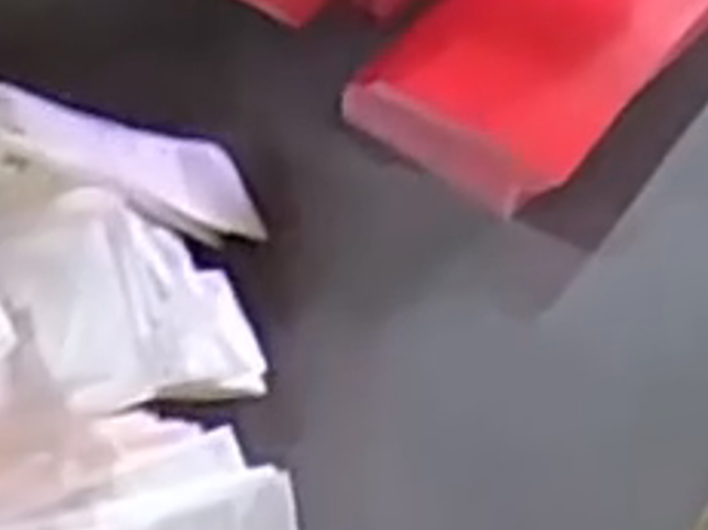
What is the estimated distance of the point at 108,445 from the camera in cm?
51.1

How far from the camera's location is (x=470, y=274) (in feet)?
2.07

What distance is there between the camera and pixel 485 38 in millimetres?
648

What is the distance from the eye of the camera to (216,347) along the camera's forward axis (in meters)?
0.56

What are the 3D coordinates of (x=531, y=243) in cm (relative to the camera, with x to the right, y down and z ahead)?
(6.1, -0.7, 62.3)

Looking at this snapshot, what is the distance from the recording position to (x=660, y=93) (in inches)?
26.36

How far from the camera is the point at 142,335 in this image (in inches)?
20.10

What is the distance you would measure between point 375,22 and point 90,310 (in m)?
0.22

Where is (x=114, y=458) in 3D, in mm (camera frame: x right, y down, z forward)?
(-65, 52, 507)

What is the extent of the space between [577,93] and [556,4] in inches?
1.75

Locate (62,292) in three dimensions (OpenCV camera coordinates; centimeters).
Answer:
(-8.0, 0.7, 51.3)

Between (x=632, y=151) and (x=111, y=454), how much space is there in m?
0.24

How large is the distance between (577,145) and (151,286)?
6.87 inches

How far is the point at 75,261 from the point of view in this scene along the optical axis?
0.52 metres

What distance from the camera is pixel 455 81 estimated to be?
637 millimetres

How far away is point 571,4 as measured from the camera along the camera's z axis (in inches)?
26.08
